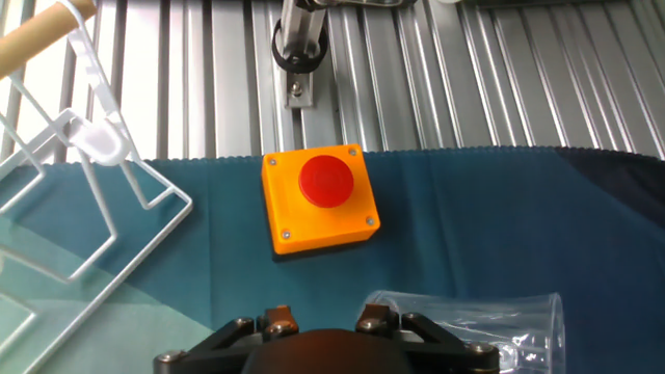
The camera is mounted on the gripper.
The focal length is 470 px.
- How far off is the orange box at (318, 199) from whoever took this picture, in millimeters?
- About 325 mm from the camera.
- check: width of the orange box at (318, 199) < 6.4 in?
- Yes.
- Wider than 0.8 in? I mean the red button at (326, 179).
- Yes.
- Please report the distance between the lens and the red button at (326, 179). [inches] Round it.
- Roughly 13 in from the viewpoint.
